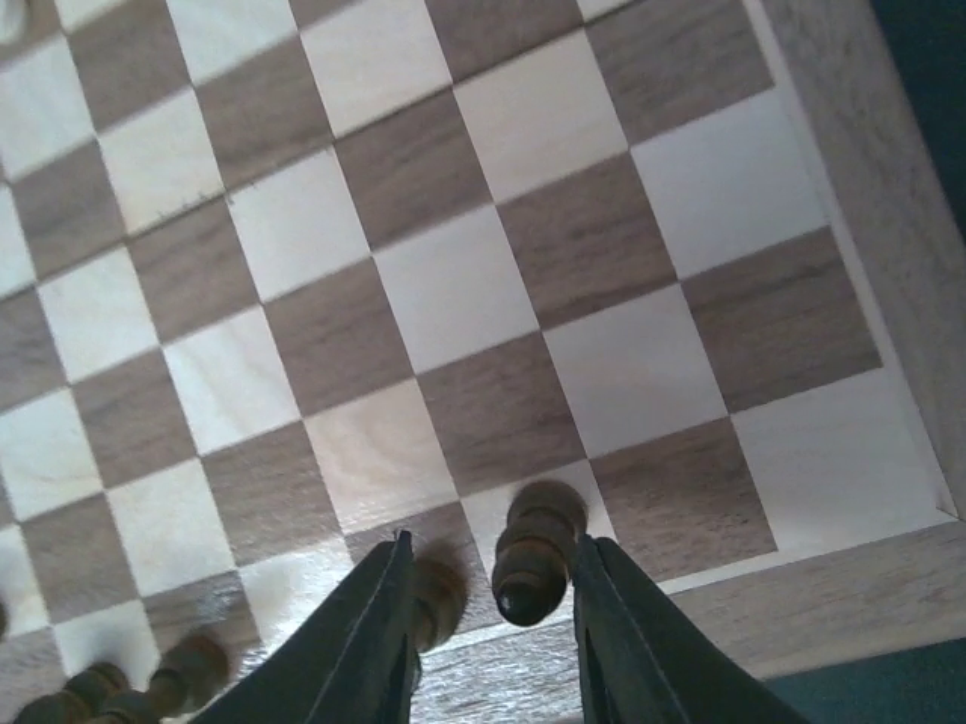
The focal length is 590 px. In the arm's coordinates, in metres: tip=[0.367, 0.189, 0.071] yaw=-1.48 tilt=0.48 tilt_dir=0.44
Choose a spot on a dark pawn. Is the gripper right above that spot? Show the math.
Dark pawn: at (548, 513)
Where the gripper would land: (509, 538)
Offset right in the picture ~ 0.006 m
Offset up in the picture ~ 0.001 m
Picture right, in the arm's axes = (cos(yaw), sin(yaw)) = (cos(-1.48), sin(-1.48)) = (0.091, -0.996)
Picture up, in the arm's axes = (-sin(yaw), cos(yaw)) = (0.996, 0.091)
Move = offset right * picture right + offset up * picture up = 0.006 * (0.091, -0.996) + 0.001 * (0.996, 0.091) = (0.002, -0.006) m
New position = tip + move = (0.367, 0.189) + (0.002, -0.006) = (0.369, 0.183) m
Distance to move = sqrt(0.002**2 + (-0.006)**2) = 0.006 m
Lined up (within 0.02 m)? 0.006 < 0.02, so yes
